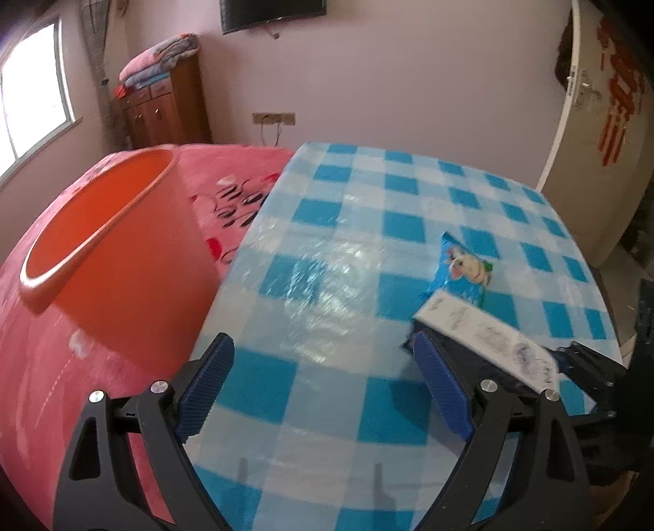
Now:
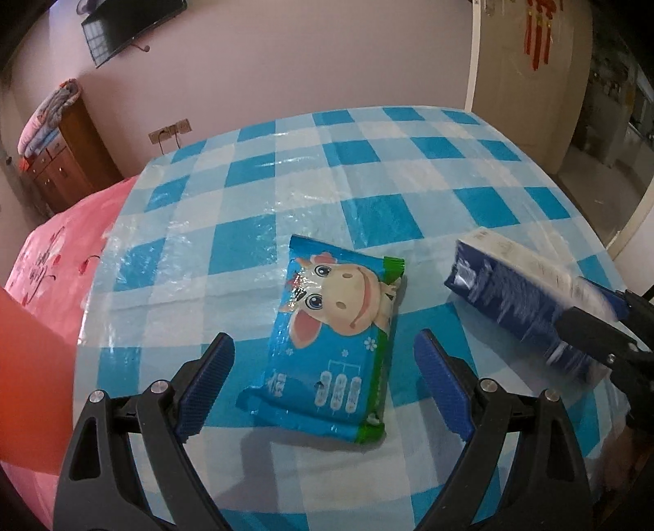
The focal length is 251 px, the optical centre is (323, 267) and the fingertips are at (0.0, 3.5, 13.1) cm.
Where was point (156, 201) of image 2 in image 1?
[323, 175]
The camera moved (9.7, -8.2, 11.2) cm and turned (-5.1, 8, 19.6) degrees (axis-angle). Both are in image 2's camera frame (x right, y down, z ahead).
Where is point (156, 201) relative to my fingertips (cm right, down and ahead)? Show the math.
Same point in image 1: (323, 175)
Lens distortion: too large to triangulate
Estimated depth ≈ 24.5 cm
Right of the camera ≈ -19.9 cm
Down from the camera ≈ -7.8 cm
Offset = (right, down, depth) − fingertips = (-19.9, -7.8, 24.5) − (0.0, 3.5, 13.1) = (-19.9, -11.3, 11.4) cm
Between the fingers? no
